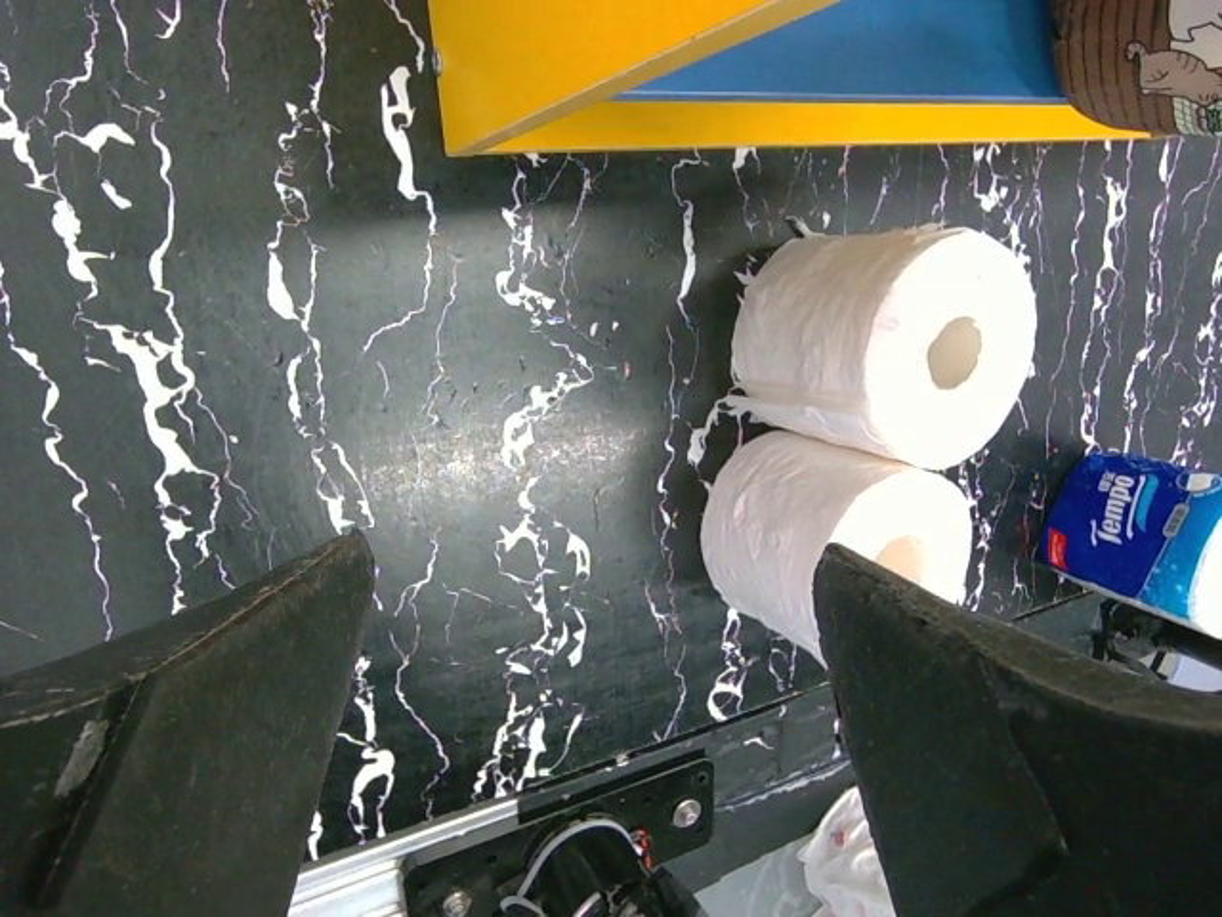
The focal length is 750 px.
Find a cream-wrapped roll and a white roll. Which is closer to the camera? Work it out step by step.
Cream-wrapped roll: at (791, 495), depth ≈ 37.5 cm
White roll: at (888, 344), depth ≈ 32.5 cm
Compare the depths: 32.5 < 37.5
Closer: white roll
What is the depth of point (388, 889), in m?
0.398
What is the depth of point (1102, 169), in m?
0.507
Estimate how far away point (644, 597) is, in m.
0.426
